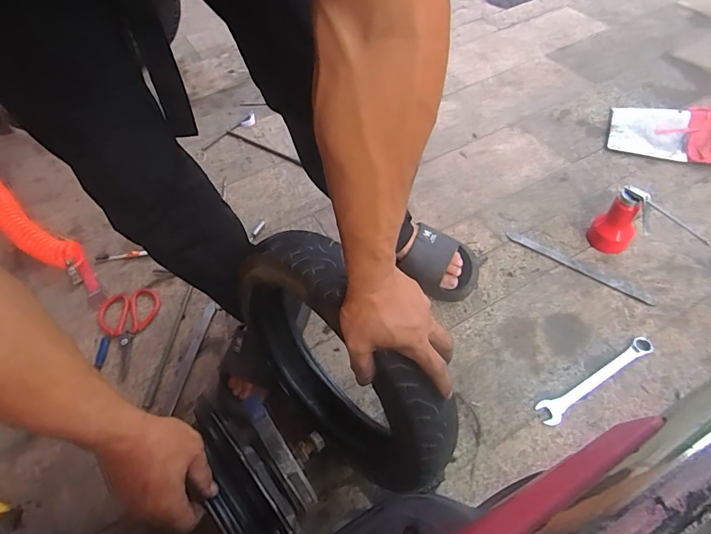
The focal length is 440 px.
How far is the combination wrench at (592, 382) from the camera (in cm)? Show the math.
Edges: (542, 421), (648, 339)
True span across the line of sight ≈ 22.7 cm
Span in the image = sqrt((648 - 542)^2 + (421 - 339)^2) = 134 px
Depth = focal length * true span / span in the image = 440 * 22.7 / 134 = 74.5 cm
